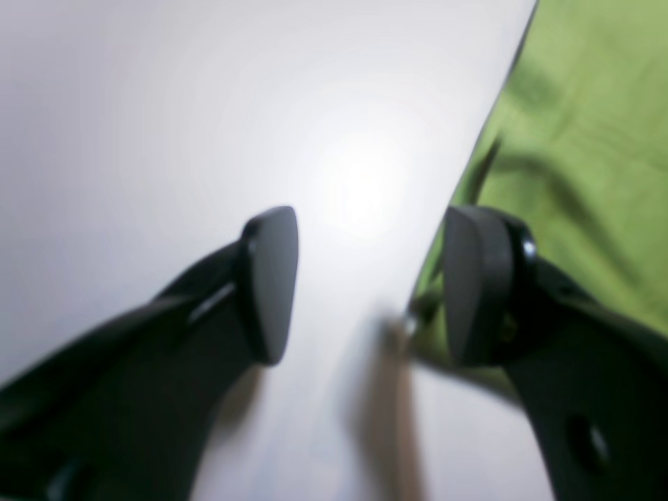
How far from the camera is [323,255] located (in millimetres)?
162

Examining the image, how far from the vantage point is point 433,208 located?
0.172 m

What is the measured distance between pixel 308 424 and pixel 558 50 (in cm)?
23.3

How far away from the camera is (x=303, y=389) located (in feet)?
0.478

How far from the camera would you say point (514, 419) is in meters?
0.146

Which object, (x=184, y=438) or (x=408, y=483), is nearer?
(x=184, y=438)

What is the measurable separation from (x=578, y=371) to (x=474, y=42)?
0.199m

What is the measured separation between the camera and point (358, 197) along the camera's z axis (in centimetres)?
17.1

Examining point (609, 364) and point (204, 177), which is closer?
point (609, 364)

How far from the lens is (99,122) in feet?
0.558

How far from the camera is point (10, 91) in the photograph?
17.1 centimetres

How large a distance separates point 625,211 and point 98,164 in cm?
24.5

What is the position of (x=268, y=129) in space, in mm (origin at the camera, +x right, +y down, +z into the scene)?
(-29, -55, 176)

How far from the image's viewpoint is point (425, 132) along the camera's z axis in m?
0.183

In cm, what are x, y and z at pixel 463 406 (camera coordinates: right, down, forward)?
(5.2, 6.3, 14.7)

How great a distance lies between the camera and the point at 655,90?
0.205m

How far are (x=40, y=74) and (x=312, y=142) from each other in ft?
0.386

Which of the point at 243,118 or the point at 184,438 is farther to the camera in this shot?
the point at 243,118

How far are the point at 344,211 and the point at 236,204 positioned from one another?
46 mm

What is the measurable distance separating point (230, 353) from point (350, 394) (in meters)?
0.074

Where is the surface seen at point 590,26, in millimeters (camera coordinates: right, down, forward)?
(154, -136, 212)
